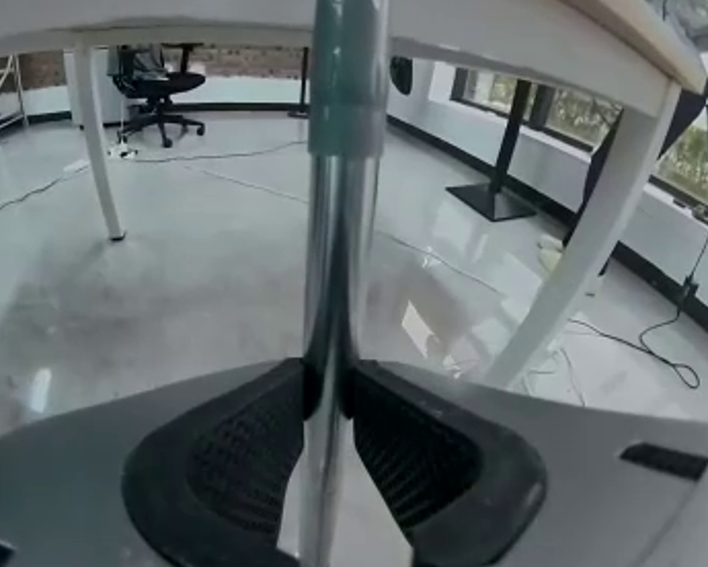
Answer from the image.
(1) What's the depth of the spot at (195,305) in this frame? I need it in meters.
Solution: ~0.74 m
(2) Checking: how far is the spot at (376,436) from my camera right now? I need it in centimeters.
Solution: ~10 cm
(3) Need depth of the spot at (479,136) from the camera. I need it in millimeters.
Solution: ~1890 mm
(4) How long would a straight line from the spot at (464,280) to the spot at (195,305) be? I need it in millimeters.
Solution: ~807 mm
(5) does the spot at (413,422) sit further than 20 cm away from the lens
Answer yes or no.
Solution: No
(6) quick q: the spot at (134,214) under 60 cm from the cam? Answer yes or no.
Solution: No
